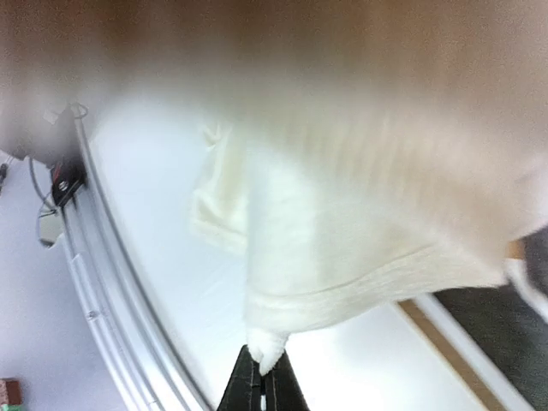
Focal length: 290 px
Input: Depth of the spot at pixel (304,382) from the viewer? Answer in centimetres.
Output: Roughly 21.6 centimetres from the viewpoint.
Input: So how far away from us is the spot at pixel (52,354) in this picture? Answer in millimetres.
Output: That's 301 millimetres.
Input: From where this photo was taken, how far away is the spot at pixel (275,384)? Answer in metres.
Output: Maybe 0.069 metres.
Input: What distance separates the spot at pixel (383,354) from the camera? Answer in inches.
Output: Around 8.0 inches.
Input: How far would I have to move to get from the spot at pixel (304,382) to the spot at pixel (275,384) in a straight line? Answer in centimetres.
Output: Somewhere around 18.1 centimetres.
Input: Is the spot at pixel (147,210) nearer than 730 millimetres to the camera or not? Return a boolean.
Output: True
